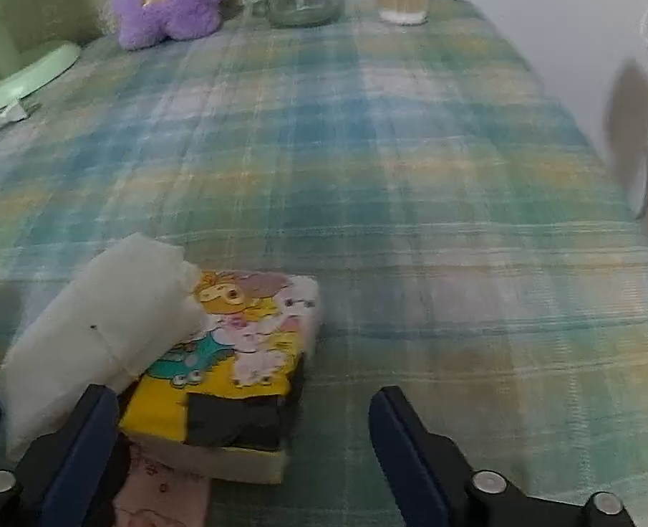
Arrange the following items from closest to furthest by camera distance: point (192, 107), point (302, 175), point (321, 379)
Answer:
point (321, 379) < point (302, 175) < point (192, 107)

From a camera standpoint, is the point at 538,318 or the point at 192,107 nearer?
the point at 538,318

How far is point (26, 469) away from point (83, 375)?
0.198 feet

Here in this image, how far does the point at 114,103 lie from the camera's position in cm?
33.6

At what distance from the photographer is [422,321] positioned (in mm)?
174

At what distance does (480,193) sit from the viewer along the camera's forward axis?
0.730 ft

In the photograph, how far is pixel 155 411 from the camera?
11.9 cm

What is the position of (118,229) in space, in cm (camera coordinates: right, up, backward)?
(-11.2, 2.0, -22.3)

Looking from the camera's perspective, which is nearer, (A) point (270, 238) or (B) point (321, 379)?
(B) point (321, 379)

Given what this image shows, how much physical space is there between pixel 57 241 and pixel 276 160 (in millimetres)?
137

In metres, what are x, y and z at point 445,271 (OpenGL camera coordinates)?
(0.054, -0.003, -0.190)

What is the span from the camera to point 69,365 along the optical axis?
12.3 centimetres

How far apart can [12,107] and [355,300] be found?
0.394m

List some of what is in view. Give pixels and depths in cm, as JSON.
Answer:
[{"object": "cartoon packet", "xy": [240, 359], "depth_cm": 13.6}]

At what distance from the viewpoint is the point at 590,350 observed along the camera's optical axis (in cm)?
15.8

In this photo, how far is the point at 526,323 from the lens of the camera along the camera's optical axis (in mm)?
170

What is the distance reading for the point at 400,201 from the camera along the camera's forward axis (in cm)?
22.1

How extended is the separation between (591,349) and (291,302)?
0.127 meters
